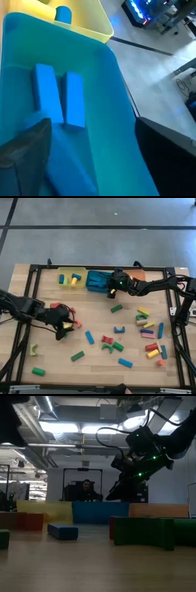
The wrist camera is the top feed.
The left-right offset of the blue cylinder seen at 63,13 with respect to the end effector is 28 millimeters left.
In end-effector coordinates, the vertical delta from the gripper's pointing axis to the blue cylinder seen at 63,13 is 80 millimeters up.
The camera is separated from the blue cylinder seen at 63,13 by 265 millimeters.
